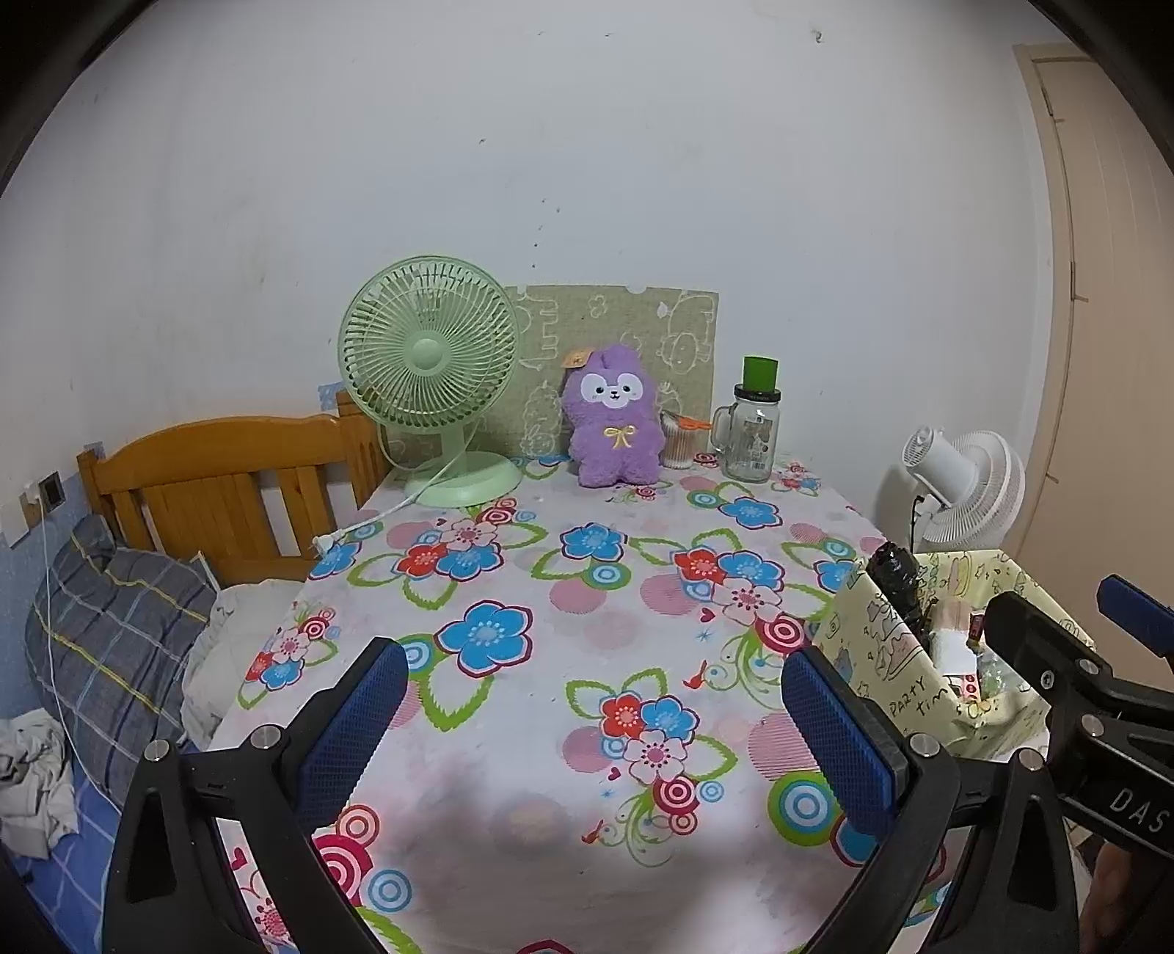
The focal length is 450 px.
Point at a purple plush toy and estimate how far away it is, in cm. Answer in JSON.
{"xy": [615, 419], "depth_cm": 62.3}
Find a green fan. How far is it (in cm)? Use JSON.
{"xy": [430, 367], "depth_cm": 45.8}
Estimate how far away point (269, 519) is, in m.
0.736
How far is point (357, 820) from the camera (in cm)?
20.1
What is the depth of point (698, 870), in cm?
18.6
